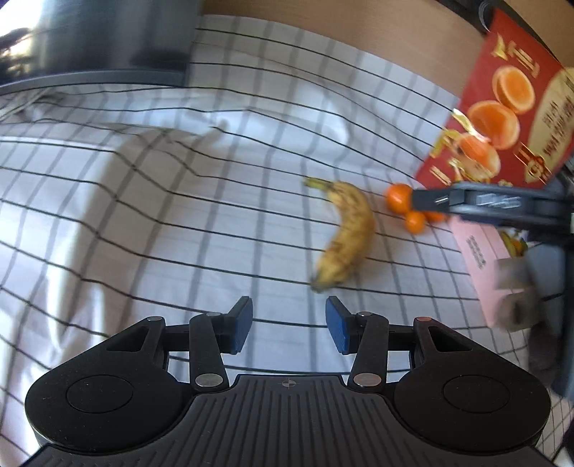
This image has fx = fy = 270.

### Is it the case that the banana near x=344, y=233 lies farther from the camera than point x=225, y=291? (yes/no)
yes

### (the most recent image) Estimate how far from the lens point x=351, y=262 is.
Depth: 22.1 centimetres.

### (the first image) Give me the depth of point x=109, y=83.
Close to 21.7 centimetres.

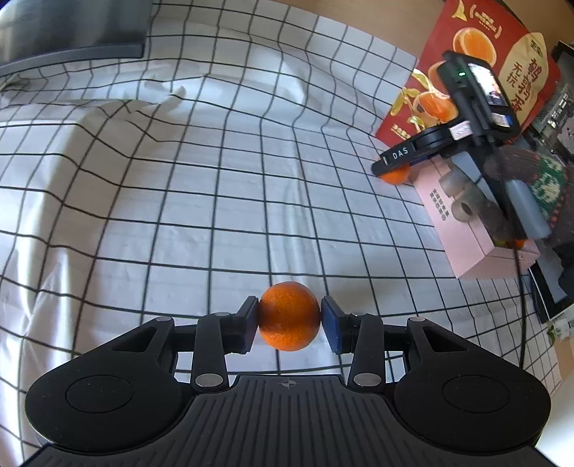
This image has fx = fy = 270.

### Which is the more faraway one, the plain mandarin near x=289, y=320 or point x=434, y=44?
It's point x=434, y=44.

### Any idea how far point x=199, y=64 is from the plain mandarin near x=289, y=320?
Around 34.8 centimetres.

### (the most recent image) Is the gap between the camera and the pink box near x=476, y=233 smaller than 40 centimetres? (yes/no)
yes

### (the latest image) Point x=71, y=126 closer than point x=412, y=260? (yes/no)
yes

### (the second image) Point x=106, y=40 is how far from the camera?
17.8 centimetres, roughly.

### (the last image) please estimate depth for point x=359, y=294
It's roughly 22.7 centimetres from the lens.

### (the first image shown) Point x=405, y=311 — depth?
Point x=405, y=311 sits about 23.5 centimetres away.

